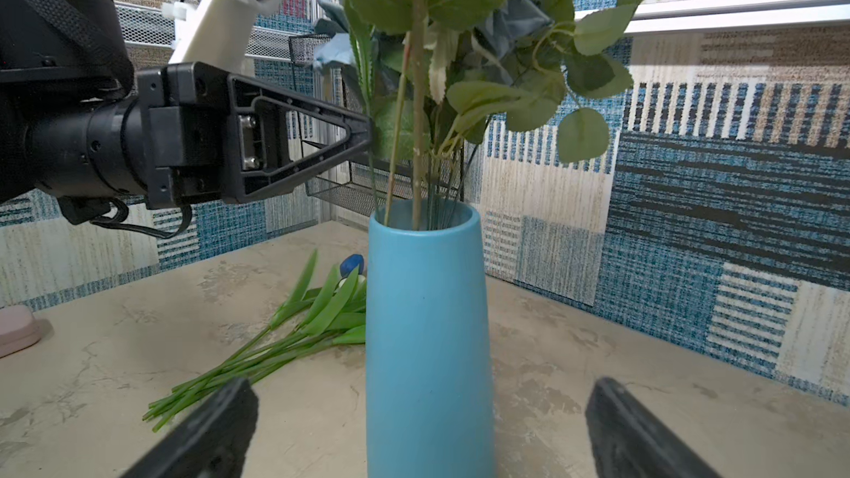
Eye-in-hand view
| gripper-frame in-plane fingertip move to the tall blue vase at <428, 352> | right 1 cm and down 9 cm |
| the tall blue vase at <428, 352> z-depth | 22 cm |
